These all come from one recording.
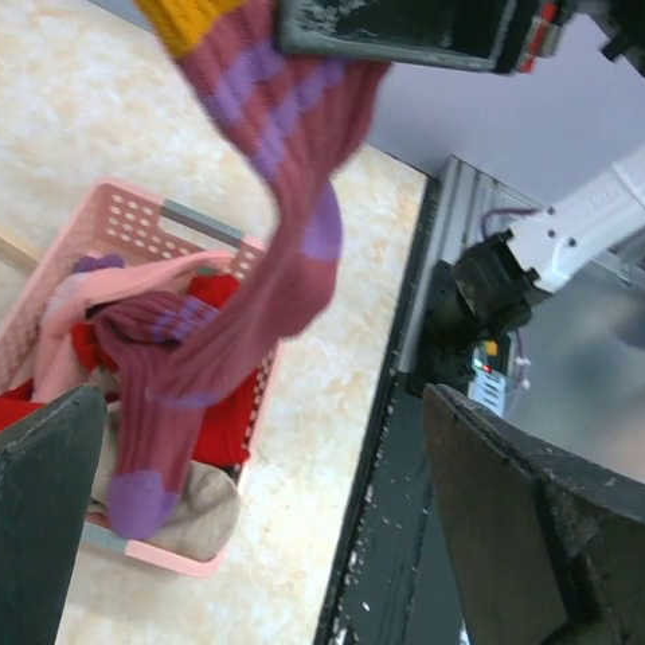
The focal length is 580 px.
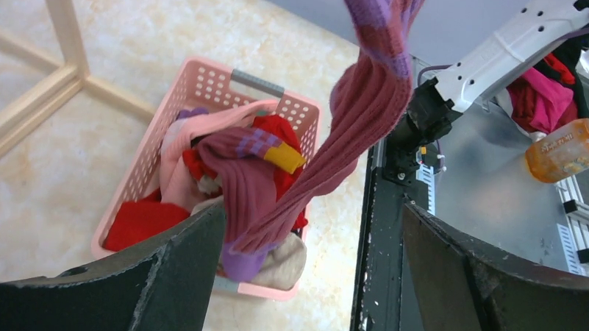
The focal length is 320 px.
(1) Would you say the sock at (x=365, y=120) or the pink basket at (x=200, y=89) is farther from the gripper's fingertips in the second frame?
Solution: the pink basket
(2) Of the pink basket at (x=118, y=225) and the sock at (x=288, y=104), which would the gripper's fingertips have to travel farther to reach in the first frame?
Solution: the pink basket
